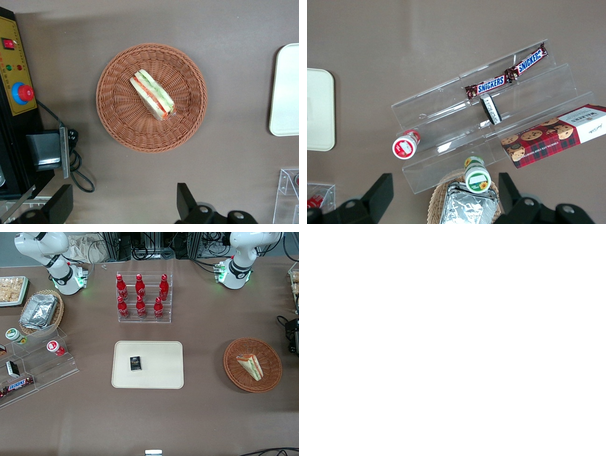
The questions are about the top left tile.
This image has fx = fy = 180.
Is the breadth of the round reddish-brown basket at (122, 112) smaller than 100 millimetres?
no
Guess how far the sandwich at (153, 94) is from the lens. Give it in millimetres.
The sandwich at (153, 94) sits about 433 millimetres away.
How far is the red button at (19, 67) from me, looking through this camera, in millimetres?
Estimated at 476 millimetres.
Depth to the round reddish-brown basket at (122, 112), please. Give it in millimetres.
It's about 529 millimetres away.
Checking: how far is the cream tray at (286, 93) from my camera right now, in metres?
The camera is 0.523 metres from the cream tray at (286, 93).
